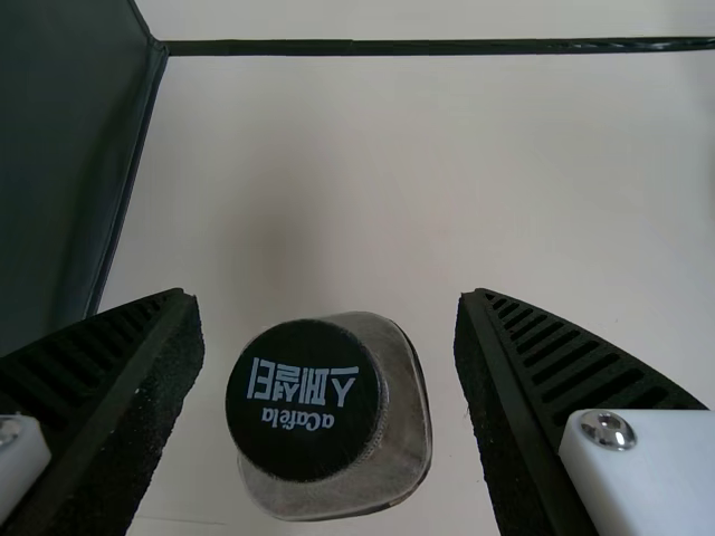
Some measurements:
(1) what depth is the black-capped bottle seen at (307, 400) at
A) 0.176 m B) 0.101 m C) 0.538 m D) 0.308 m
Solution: B)
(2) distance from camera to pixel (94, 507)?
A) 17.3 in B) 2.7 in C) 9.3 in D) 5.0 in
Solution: B)
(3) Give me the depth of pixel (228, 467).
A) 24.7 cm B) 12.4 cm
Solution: A)
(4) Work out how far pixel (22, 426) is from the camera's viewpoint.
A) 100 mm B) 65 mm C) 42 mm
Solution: B)
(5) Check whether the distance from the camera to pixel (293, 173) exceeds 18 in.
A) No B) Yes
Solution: A)
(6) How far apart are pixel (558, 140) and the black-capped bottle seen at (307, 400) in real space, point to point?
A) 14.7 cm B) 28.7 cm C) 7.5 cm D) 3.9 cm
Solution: B)
